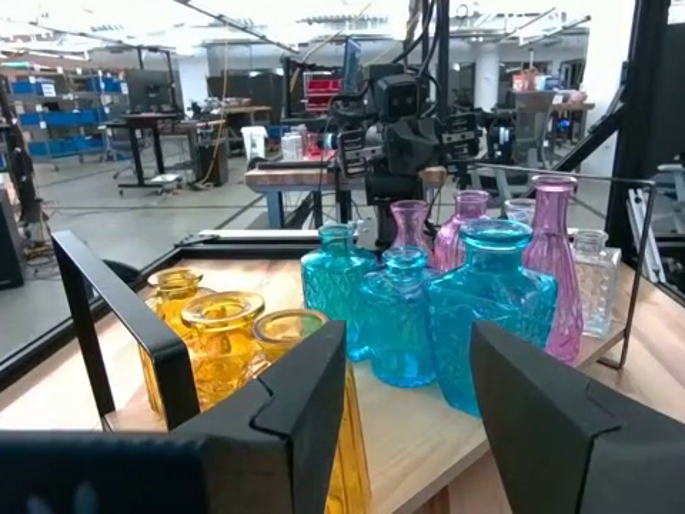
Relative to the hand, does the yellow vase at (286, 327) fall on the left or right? left
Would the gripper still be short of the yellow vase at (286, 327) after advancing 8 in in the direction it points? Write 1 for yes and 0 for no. 0
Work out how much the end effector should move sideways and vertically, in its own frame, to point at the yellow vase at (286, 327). 2.0 in to the left, then 2.0 in down
